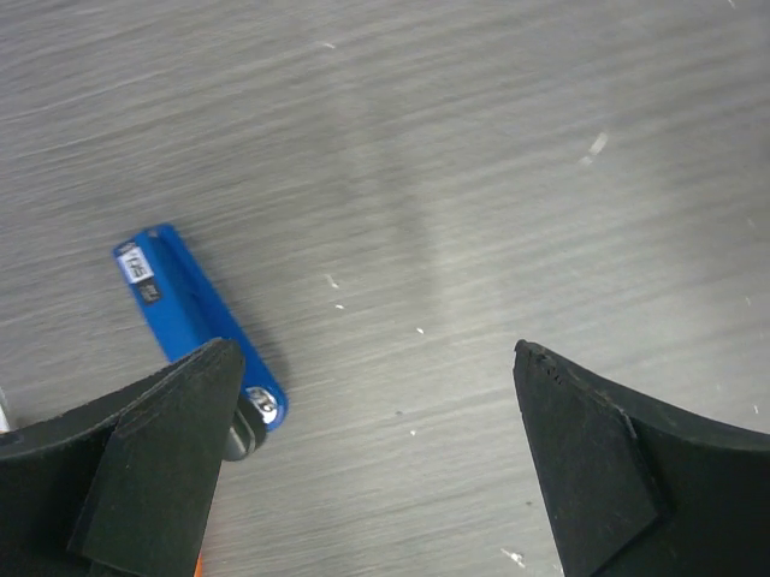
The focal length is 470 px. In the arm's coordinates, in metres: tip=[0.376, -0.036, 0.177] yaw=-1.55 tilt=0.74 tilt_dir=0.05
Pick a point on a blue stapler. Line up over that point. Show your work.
Blue stapler: pixel (185, 313)
Spot straight below the gripper: (382, 285)
Error right in the image ≈ -0.112 m
Error up in the image ≈ -0.012 m
Image right, in the arm's axes = (cos(yaw), sin(yaw)) = (cos(-1.55), sin(-1.55)) = (0.021, -1.000)
Image up, in the arm's axes = (-sin(yaw), cos(yaw)) = (1.000, 0.021)
Move = error right × image right + error up × image up = -0.112 × (0.021, -1.000) + (-0.012) × (1.000, 0.021) = (-0.014, 0.112) m
Target = tip + move = (0.376, -0.036) + (-0.014, 0.112) = (0.362, 0.076) m
Length of the move = √((-0.014)² + 0.112²) = 0.113 m
Lined up before moving (within 0.02 m)? 0.113 ≥ 0.02, so no
